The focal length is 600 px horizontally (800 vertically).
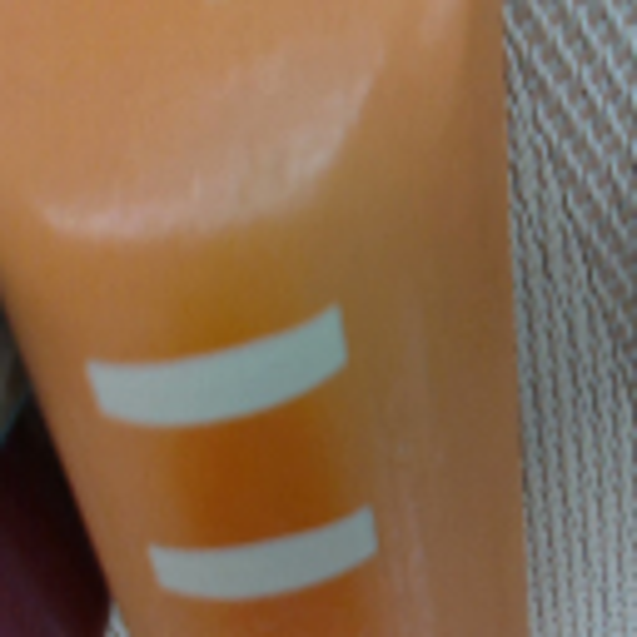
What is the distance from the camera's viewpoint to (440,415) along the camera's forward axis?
0.167 ft

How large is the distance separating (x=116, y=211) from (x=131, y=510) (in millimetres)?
21

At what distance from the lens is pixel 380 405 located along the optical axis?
0.049 meters

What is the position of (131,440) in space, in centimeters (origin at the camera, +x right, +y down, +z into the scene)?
(-1.5, 0.7, 4.9)

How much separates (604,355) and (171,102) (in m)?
0.060

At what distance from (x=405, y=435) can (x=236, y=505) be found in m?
0.015

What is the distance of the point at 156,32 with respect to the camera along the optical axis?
1.65 inches

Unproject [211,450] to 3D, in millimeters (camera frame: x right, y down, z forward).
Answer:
(-9, 8, 49)

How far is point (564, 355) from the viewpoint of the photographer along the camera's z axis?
0.077 metres

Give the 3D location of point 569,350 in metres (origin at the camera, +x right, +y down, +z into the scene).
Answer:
(0.032, 0.002, 0.077)

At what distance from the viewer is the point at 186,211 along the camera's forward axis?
0.139 ft

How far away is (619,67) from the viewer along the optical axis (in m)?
0.067

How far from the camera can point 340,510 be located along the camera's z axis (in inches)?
2.04

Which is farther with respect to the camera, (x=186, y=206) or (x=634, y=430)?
(x=634, y=430)

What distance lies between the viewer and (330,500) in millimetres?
51

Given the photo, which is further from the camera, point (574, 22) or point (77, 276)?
point (574, 22)

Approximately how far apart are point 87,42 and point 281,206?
0.62 inches

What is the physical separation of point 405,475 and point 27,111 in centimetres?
3.6

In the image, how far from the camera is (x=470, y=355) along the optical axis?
0.051 metres

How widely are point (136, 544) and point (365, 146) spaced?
0.110 ft

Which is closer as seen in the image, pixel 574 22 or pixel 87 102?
pixel 87 102
